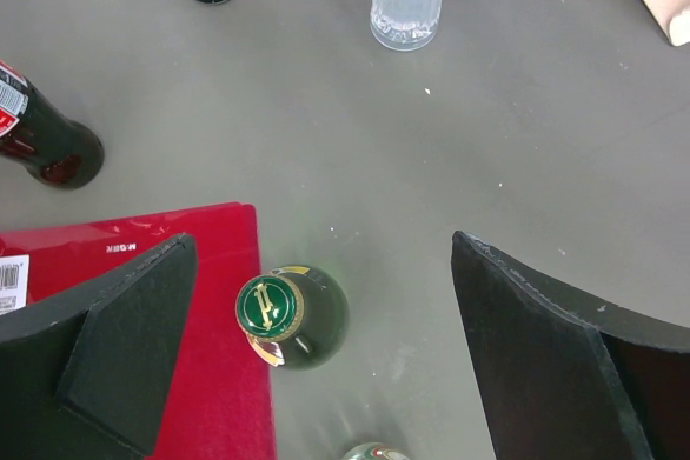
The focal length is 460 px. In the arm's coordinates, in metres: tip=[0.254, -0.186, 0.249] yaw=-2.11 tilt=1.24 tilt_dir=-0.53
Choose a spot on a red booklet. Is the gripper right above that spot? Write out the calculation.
Red booklet: pixel (217, 415)
Going straight down, the gripper lands at: (333, 295)
Error right in the picture ≈ -0.092 m
Error up in the picture ≈ -0.074 m
Picture right, in the arm's axes = (cos(yaw), sin(yaw)) = (cos(-2.11), sin(-2.11)) = (-0.513, -0.858)
Picture up, in the arm's axes = (-sin(yaw), cos(yaw)) = (0.858, -0.513)
Move = error right × picture right + error up × picture up = -0.092 × (-0.513, -0.858) + (-0.074) × (0.858, -0.513) = (-0.016, 0.117) m
New position = tip + move = (0.254, -0.186) + (-0.016, 0.117) = (0.238, -0.069) m
Length of the move = √((-0.016)² + 0.117²) = 0.118 m
Lined up (within 0.02 m)? 0.118 ≥ 0.02, so no
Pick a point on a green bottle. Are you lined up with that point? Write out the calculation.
Green bottle: pixel (293, 306)
Going straight down, the gripper lands at: (333, 295)
Error right in the picture ≈ -0.015 m
Error up in the picture ≈ -0.014 m
Picture right, in the arm's axes = (cos(yaw), sin(yaw)) = (cos(-2.11), sin(-2.11)) = (-0.513, -0.858)
Picture up, in the arm's axes = (-sin(yaw), cos(yaw)) = (0.858, -0.513)
Move = error right × picture right + error up × picture up = -0.015 × (-0.513, -0.858) + (-0.014) × (0.858, -0.513) = (-0.004, 0.020) m
New position = tip + move = (0.254, -0.186) + (-0.004, 0.020) = (0.250, -0.166) m
Length of the move = √((-0.004)² + 0.020²) = 0.02040 m
Lined up (within 0.02 m)? 0.02040 ≥ 0.02, so no
